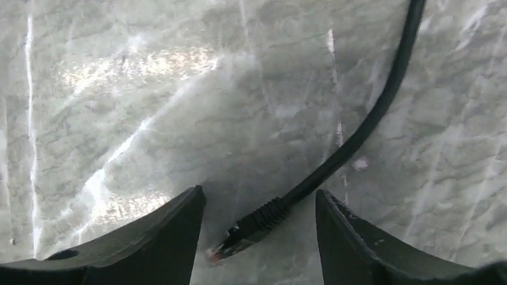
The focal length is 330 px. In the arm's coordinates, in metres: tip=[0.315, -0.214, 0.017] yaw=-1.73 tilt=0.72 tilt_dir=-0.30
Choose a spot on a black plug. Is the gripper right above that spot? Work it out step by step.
Black plug: pixel (241, 240)
Going straight down, the gripper lands at: (256, 192)
Error right in the picture: about -0.008 m
Error up in the picture: about -0.021 m
Picture right, in the arm's axes = (cos(yaw), sin(yaw)) = (cos(-1.73), sin(-1.73)) = (-0.159, -0.987)
Picture up, in the arm's axes = (-sin(yaw), cos(yaw)) = (0.987, -0.159)
Move = error right * picture right + error up * picture up = -0.008 * (-0.159, -0.987) + (-0.021) * (0.987, -0.159) = (-0.019, 0.011) m
New position = tip + move = (0.315, -0.214) + (-0.019, 0.011) = (0.296, -0.203) m
Distance to move = sqrt((-0.019)^2 + 0.011^2) = 0.022 m
Lined up (within 0.02 m)? 0.022 >= 0.02, so no
